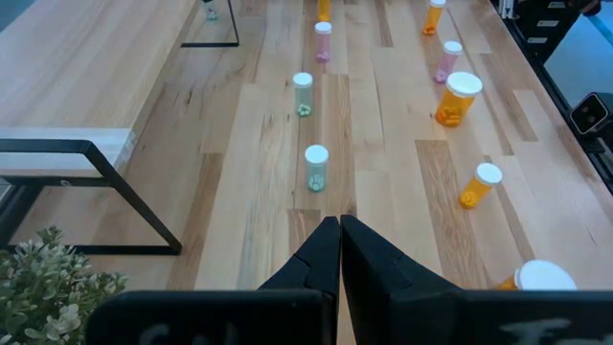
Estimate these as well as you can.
wrist-cam TCP alignment to the white cap @ 539,276	Right by 7.4 inches; down by 4.6 inches
fingertips to the white cap @ 539,276 along approach axis	4.9 inches
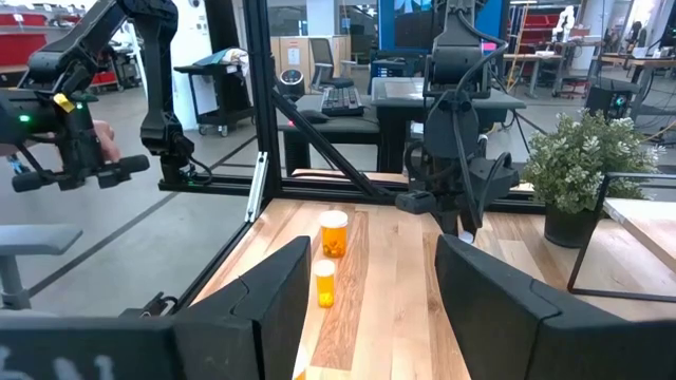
fingertips to the white cap @ 332,217 along approach axis	15.9 inches
